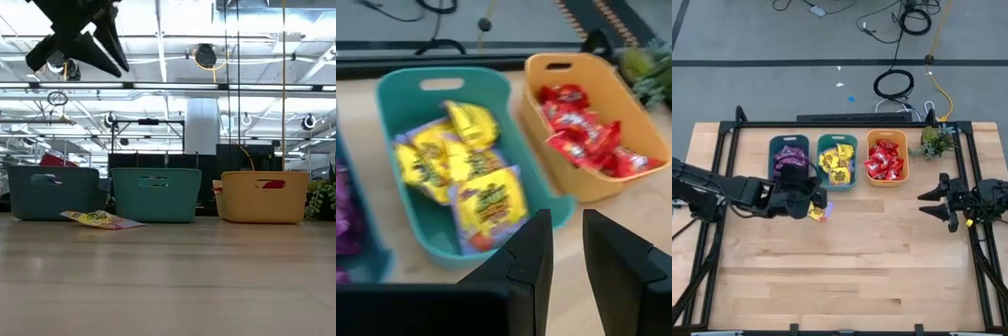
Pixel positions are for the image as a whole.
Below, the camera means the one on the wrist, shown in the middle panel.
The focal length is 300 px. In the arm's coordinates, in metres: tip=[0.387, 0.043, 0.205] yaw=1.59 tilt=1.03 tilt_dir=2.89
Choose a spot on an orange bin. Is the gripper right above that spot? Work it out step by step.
Orange bin: at (587, 140)
Going straight down, the gripper lands at: (454, 321)
Offset right in the image ≈ 0.125 m
Offset up in the image ≈ 0.211 m
Image right, in the arm's axes = (cos(yaw), sin(yaw)) = (cos(1.59), sin(1.59)) = (-0.019, 1.000)
Image up, in the arm's axes = (-sin(yaw), cos(yaw)) = (-1.000, -0.019)
Move = offset right × image right + offset up × image up = 0.125 × (-0.019, 1.000) + 0.211 × (-1.000, -0.019) = (-0.213, 0.121) m
New position = tip + move = (0.387, 0.043) + (-0.213, 0.121) = (0.174, 0.164) m
Length of the move = √((-0.213)² + 0.121²) = 0.245 m
Lined up (within 0.02 m)? 0.245 ≥ 0.02, so no
